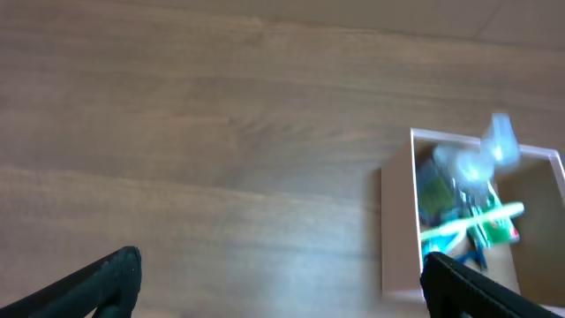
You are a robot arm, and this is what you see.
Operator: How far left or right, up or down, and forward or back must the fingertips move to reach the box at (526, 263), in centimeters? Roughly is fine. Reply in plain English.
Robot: 32 centimeters right, 21 centimeters down and 20 centimeters forward in the gripper frame.
